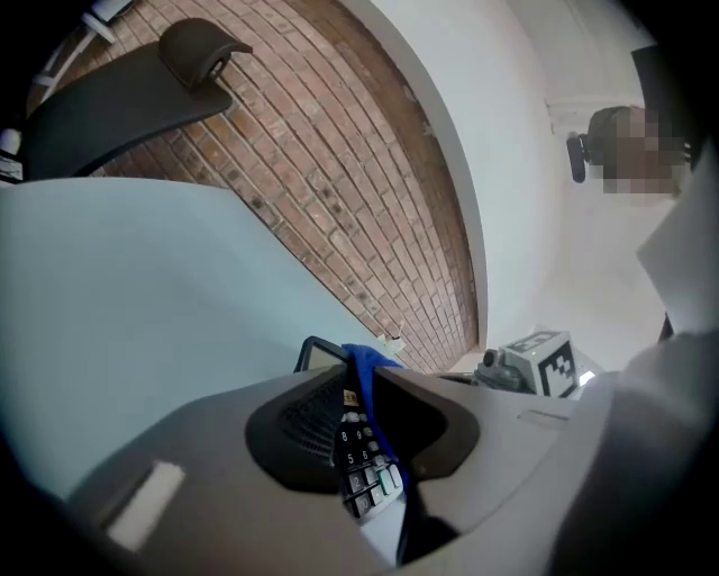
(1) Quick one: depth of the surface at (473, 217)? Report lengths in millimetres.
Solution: 626 millimeters
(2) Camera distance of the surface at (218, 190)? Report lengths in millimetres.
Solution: 282 millimeters
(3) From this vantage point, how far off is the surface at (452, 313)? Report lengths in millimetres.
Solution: 1056 millimeters
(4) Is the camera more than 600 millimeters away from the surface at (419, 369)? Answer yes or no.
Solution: yes
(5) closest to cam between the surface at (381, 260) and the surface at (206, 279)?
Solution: the surface at (206, 279)
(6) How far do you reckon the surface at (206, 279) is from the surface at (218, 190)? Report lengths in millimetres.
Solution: 301 millimeters
